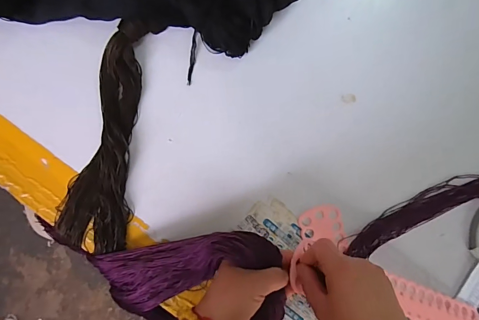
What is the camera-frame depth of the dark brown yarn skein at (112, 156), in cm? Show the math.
Edges: (134, 22), (96, 254)
True size across the view ≈ 27.5 cm
Size in the image = √((134 - 96)² + (254 - 22)²) = 235 px
Focal length ≈ 340 px
Depth = focal length · true size / size in the image = 340 · 27.5 / 235 = 39.8 cm
